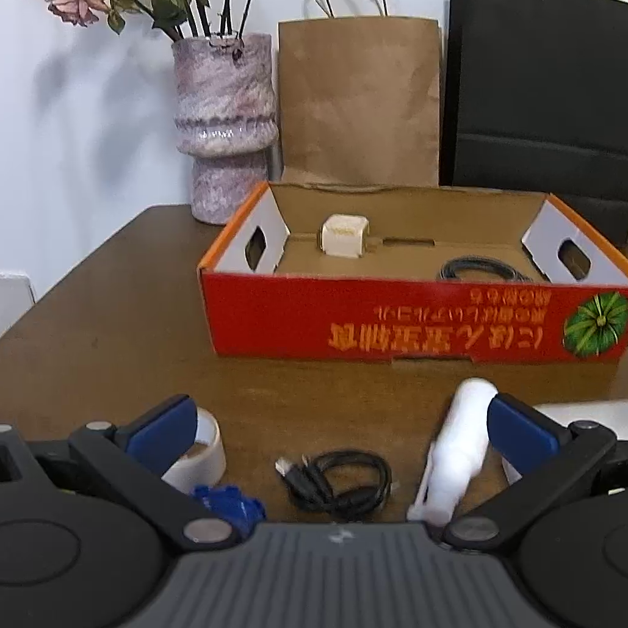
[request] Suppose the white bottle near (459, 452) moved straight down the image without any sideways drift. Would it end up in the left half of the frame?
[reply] No
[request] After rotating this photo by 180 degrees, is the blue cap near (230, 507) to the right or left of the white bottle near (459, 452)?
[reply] Right
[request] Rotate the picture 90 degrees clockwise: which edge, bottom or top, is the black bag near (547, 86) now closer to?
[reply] Bottom
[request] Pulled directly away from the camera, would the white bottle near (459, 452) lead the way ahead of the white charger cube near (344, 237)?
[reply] No
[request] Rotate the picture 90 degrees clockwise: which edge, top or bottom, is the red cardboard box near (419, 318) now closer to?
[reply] Bottom
